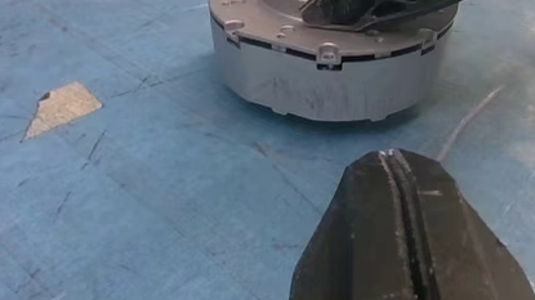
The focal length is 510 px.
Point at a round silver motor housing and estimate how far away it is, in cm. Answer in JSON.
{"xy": [326, 75], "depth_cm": 16.2}
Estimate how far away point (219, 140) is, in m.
0.174
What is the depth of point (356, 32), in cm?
16.5
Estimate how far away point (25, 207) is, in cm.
14.4
